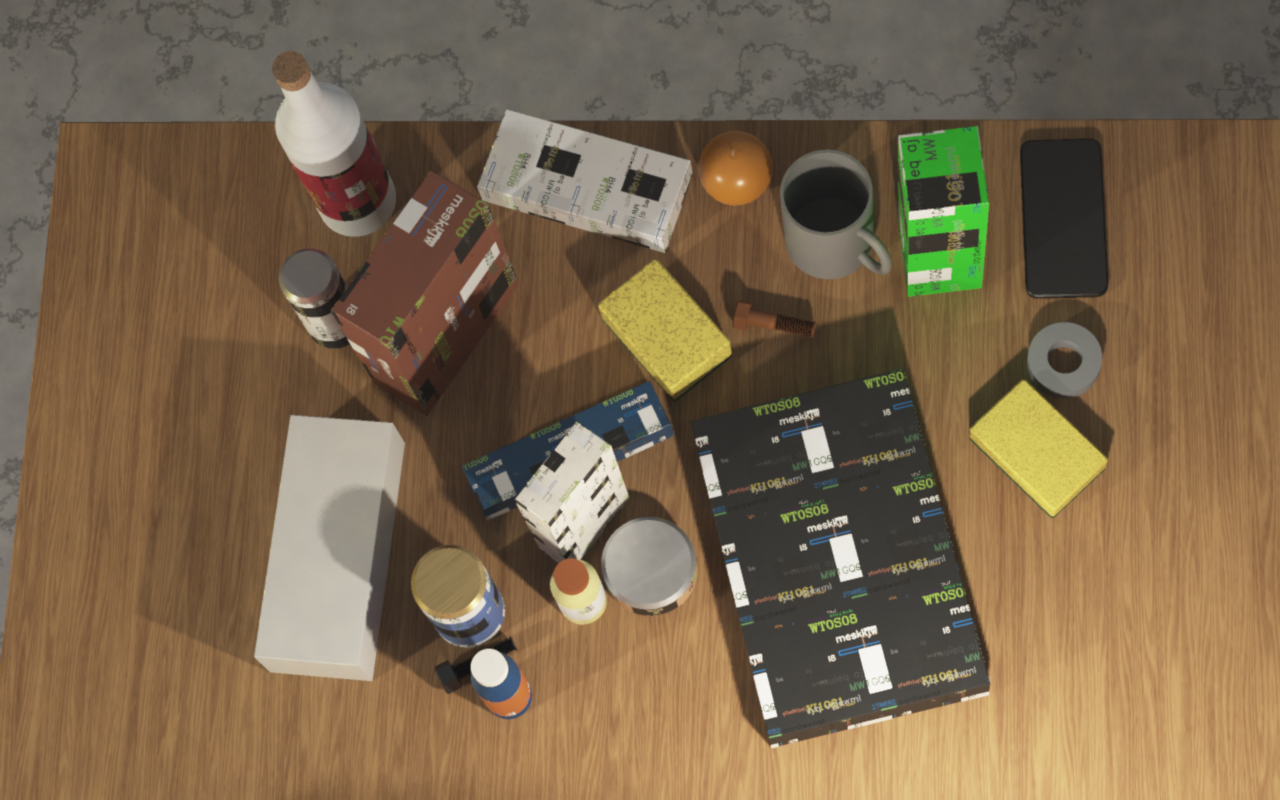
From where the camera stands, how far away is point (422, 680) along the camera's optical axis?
2.414 meters

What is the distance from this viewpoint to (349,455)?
2.415 metres

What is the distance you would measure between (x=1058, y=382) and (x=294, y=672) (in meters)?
0.739

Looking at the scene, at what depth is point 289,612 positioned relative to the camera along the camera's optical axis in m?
2.376

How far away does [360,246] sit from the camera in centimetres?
254.9

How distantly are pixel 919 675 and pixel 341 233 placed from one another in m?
0.698

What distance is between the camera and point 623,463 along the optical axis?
2.459m

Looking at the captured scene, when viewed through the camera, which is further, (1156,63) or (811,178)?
(1156,63)

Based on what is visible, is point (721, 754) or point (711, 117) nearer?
point (721, 754)

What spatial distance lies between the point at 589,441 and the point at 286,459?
12.04 inches

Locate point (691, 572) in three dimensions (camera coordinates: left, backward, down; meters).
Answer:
(-0.046, -2.388, 0.154)

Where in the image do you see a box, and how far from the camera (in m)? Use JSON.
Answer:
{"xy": [942, 210], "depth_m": 2.285}

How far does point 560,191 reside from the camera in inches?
98.70

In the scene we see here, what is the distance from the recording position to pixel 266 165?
2.583 m

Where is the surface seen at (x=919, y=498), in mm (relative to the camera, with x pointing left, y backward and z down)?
(-248, -2372, 87)

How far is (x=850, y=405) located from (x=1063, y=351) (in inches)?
8.30

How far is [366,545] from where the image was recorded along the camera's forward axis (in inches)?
94.02
